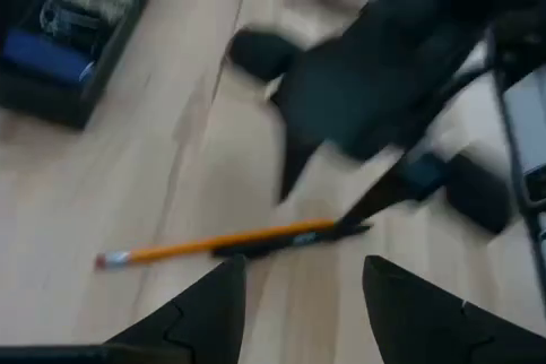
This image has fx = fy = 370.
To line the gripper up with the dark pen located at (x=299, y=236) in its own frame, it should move 9 millimeters right and 62 millimeters down.
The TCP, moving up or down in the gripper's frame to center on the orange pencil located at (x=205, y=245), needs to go 55 millimeters down.
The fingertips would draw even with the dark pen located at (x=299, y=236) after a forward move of 161 millimeters.
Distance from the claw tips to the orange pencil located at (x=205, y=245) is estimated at 154 millimeters.
